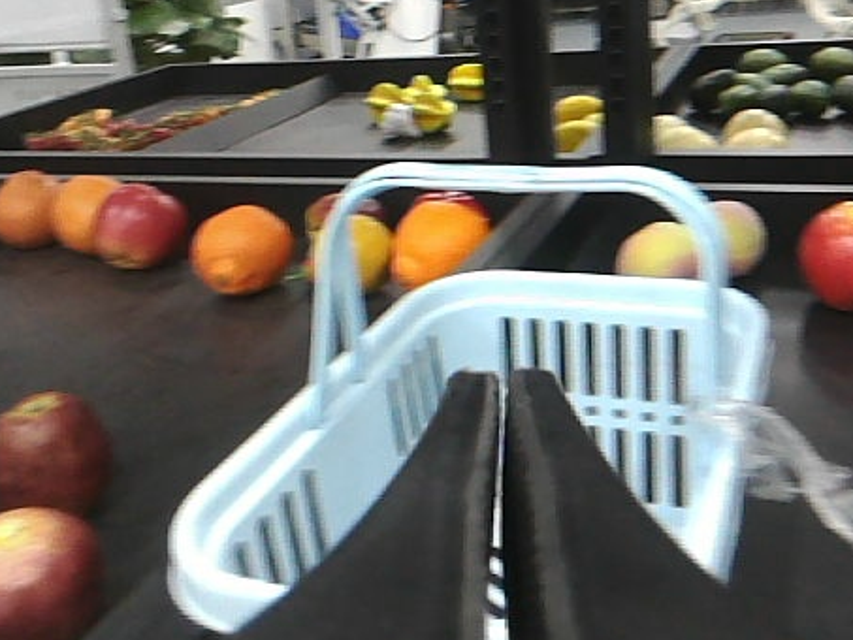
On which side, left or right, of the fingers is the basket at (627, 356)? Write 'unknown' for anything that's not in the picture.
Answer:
right
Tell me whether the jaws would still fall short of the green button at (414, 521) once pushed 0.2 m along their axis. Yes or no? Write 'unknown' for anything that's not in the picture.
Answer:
unknown
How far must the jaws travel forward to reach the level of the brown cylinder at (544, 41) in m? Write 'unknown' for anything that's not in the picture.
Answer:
unknown
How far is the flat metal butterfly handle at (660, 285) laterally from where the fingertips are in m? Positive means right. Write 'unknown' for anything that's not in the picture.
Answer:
unknown
